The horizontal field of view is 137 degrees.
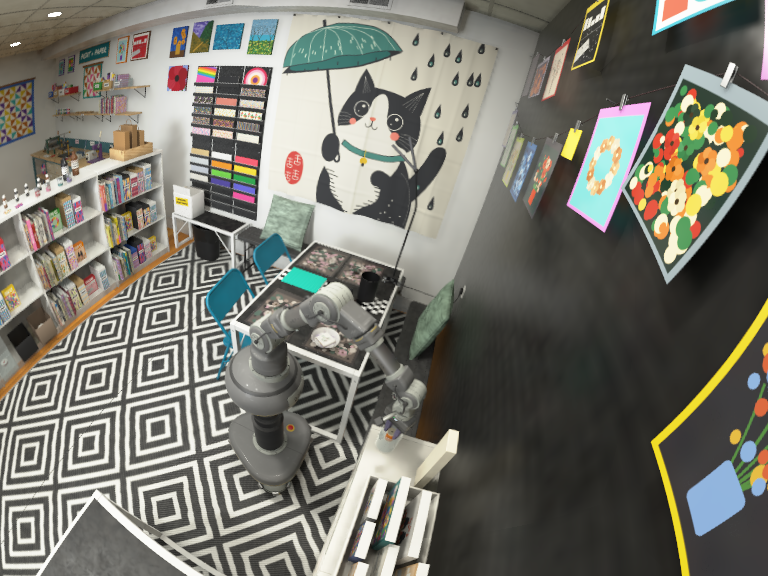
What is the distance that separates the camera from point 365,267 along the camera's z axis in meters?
2.32

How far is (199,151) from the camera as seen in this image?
9.229 feet

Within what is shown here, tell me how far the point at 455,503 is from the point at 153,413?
1989 millimetres

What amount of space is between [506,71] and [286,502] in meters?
3.24

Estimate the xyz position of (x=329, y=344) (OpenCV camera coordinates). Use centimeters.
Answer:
(-28.1, 29.1, 161.8)

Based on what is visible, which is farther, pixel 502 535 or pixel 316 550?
pixel 316 550

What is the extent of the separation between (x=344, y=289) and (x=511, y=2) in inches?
79.61

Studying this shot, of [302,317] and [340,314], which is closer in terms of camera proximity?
[340,314]

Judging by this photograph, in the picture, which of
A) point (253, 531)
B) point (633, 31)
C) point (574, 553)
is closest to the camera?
point (574, 553)

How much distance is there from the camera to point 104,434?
4.529ft

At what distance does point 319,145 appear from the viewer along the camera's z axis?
2.56m

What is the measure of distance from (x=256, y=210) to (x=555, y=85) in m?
2.88

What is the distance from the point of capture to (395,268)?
2.18 metres

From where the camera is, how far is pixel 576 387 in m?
0.48

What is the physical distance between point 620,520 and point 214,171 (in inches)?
145.61

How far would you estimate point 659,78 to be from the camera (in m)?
0.36

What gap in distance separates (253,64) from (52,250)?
94.60 inches

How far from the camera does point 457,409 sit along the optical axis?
48.16 inches

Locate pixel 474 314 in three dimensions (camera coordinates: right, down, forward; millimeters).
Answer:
(455, 133, 1563)

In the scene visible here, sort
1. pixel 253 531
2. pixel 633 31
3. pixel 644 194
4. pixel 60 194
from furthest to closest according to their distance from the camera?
1. pixel 60 194
2. pixel 253 531
3. pixel 633 31
4. pixel 644 194

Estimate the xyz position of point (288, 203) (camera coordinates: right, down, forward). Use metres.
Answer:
(-0.895, -0.792, 2.840)

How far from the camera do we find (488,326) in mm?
1232

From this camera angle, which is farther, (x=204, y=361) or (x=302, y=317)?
(x=204, y=361)
